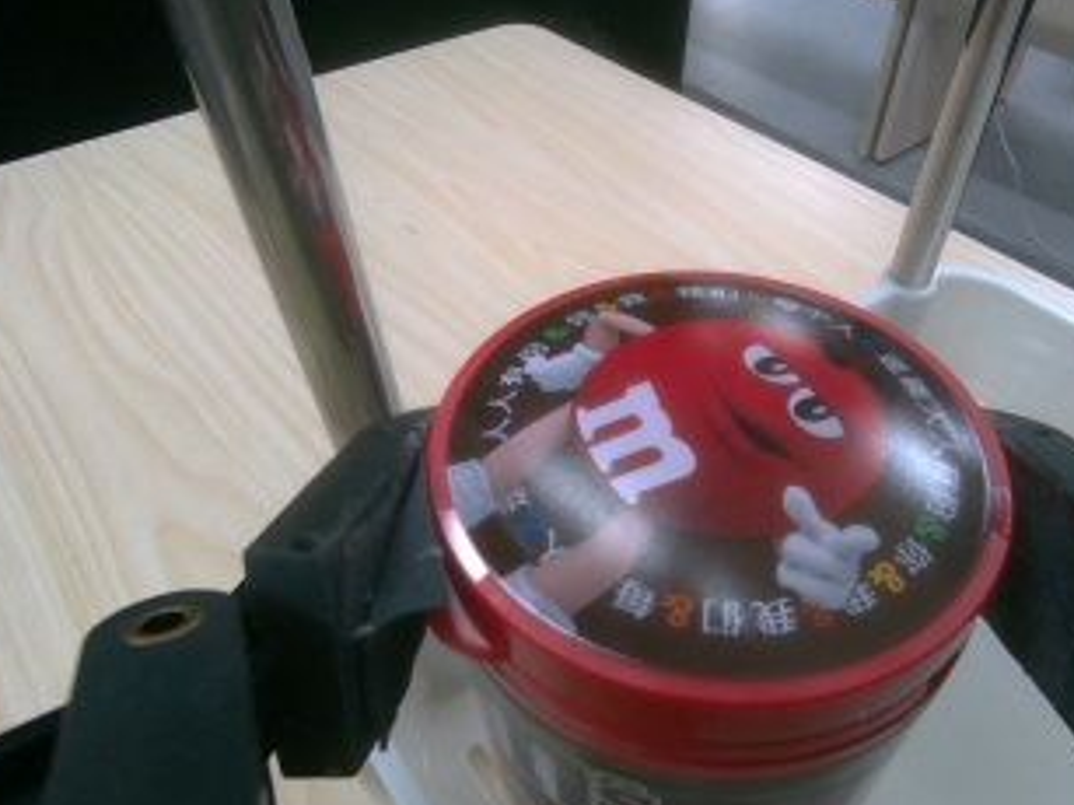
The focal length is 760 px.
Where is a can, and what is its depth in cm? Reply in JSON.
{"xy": [718, 481], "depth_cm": 7.5}
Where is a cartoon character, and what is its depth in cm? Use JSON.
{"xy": [718, 428], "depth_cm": 8.0}
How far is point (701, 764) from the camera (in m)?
0.066
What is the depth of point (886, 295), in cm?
22.5
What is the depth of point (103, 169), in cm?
39.3
